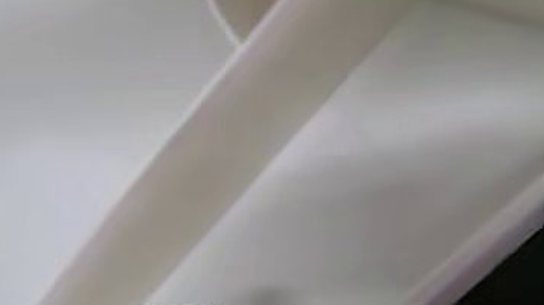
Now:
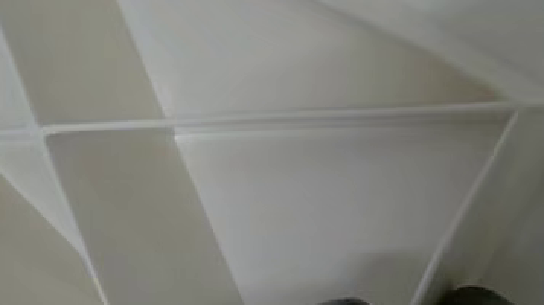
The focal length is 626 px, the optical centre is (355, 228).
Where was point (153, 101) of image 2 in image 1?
out of view
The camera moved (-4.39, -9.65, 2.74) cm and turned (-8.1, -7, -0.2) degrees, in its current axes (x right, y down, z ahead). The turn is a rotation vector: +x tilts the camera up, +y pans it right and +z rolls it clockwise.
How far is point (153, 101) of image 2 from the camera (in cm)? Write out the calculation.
In image 1: out of view, so can't triangulate
Depth: about 13.1 cm
